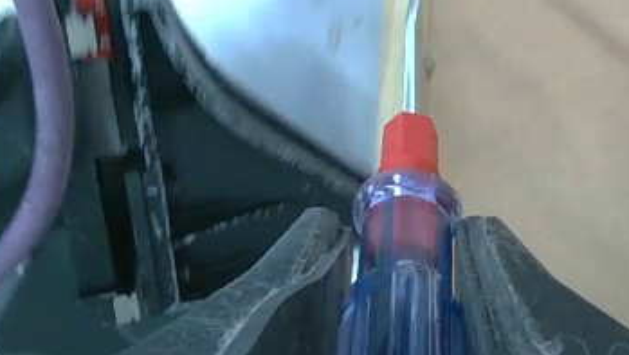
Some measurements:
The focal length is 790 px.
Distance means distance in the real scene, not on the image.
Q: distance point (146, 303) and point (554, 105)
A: Measured in 3D, the distance from point (146, 303) to point (554, 105) is 14.5 cm.
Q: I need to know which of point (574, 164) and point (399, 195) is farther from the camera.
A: As for point (574, 164) and point (399, 195), the farther away is point (574, 164).
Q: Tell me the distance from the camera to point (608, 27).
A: The camera is separated from point (608, 27) by 24.4 cm.
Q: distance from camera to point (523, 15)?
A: The camera is separated from point (523, 15) by 26.2 cm.
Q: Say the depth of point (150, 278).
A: The distance from the camera to point (150, 278) comes out to 24.1 cm.
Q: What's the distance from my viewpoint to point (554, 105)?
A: The z-distance from the camera to point (554, 105) is 25.8 cm.
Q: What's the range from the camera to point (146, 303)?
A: Point (146, 303) is at a depth of 24.4 cm.
